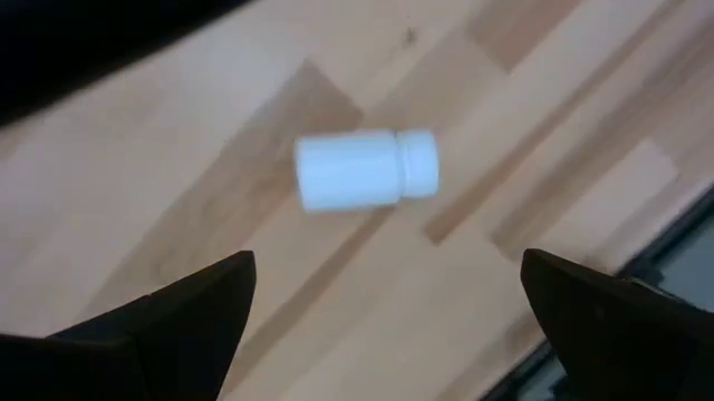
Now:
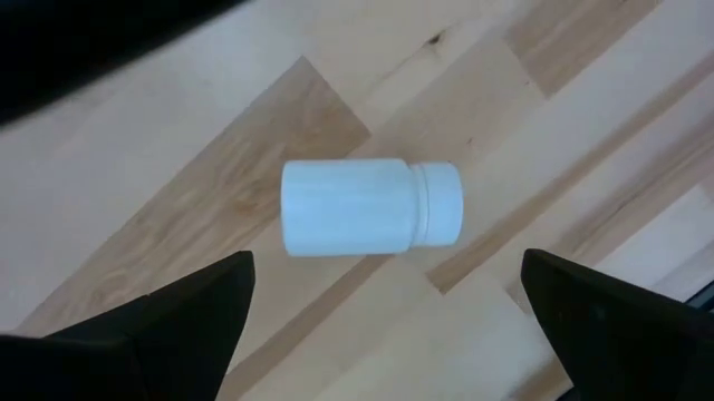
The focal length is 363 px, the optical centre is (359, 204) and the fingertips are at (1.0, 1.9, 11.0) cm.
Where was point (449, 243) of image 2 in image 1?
[430, 193]
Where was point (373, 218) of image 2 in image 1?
[369, 176]
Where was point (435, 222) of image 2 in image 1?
[418, 175]
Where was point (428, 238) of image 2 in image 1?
[413, 190]
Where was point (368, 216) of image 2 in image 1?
[365, 174]
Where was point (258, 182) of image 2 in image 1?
[278, 162]
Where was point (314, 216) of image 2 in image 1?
[324, 177]
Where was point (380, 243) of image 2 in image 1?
[377, 194]
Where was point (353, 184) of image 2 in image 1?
[352, 151]
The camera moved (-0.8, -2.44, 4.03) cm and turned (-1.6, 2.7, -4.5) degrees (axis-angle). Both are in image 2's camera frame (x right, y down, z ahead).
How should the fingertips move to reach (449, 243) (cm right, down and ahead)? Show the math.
Match in image 1: (430, 193)
Lens distortion: small
With the camera's turn undone = (430, 193) rotated by (1.6, -2.7, 4.5) degrees = (414, 188)
Parallax in y = 188 - 243 = -55 px
Pixels from centre = 188 - 204 = -16 px
Depth = (focal length · move down - pixels from centre · move ahead) / parallax = (363 · (-2.44) - (-16) · 4.03) / (-55) = (-885.72 - (-64.48)) / (-55) = -821.24 / (-55) = 14.9 cm
Right of the camera = (x - centre x) · depth / focal length = (449 - 359) · 14.9 / 363 = 3.7 cm
Down from the camera = (y - centre y) · depth / focal length = (243 - 204) · 14.9 / 363 = 1.6 cm
Offset = (right, down, depth) - fingertips = (3.7, 1.6, 14.9) - (1.0, 1.9, 11.0) = (2.7, -0.3, 3.9) cm
If I closed now, would that point be between the fingertips? no
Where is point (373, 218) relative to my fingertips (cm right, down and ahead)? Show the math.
Match in image 1: (369, 176)
Lens distortion: small
With the camera's turn undone = (369, 176) rotated by (1.6, -2.7, 4.5) degrees = (354, 166)
Parallax in y = 166 - 218 = -52 px
Pixels from centre = 166 - 204 = -38 px
Depth = (focal length · move down - pixels from centre · move ahead) / parallax = (363 · (-2.44) - (-38) · 4.03) / (-52) = (-885.72 - (-153.14)) / (-52) = -732.58 / (-52) = 14.1 cm
Right of the camera = (x - centre x) · depth / focal length = (373 - 359) · 14.1 / 363 = 0.5 cm
Down from the camera = (y - centre y) · depth / focal length = (218 - 204) · 14.1 / 363 = 0.5 cm
Offset = (right, down, depth) - fingertips = (0.5, 0.5, 14.1) - (1.0, 1.9, 11.0) = (-0.5, -1.4, 3.1) cm
If I closed now, would that point be between the fingertips? no
